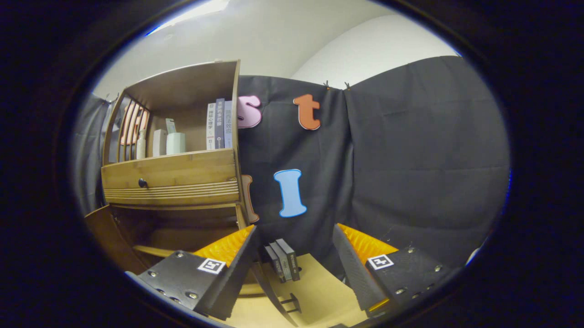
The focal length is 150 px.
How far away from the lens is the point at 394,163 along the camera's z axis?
2.086 ft

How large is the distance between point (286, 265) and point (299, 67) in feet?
10.65

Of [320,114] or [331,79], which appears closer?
[320,114]

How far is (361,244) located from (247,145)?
719 mm

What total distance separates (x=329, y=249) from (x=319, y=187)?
53.3 cm

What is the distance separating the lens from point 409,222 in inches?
21.00

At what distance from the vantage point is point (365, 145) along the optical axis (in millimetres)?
801

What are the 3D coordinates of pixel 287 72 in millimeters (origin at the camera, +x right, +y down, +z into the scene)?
(-97, -2202, 2413)

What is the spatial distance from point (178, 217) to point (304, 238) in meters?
0.71

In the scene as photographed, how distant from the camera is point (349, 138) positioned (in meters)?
0.90

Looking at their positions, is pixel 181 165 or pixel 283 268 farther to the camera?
pixel 283 268

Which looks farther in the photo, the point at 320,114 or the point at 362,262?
the point at 320,114

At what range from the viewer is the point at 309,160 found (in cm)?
82.0

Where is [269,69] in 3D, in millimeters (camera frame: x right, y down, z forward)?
(-453, -2179, 2258)

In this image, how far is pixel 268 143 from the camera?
0.76 meters

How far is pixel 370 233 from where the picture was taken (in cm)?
73.3

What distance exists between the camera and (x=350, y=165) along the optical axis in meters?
0.87
